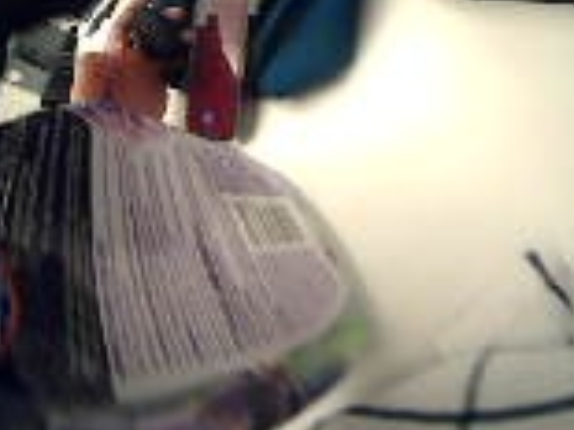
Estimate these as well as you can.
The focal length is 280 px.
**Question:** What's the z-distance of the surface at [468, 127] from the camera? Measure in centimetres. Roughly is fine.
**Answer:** around 12 centimeters

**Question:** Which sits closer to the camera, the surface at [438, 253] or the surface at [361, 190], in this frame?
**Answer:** the surface at [438, 253]

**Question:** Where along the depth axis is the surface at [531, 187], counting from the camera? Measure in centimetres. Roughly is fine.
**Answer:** around 10 centimeters

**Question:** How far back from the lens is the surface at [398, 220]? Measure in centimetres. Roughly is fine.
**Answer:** around 15 centimeters

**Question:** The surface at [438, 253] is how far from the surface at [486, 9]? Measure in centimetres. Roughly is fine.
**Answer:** around 14 centimeters

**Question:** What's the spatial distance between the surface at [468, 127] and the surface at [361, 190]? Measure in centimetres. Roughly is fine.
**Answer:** around 7 centimeters

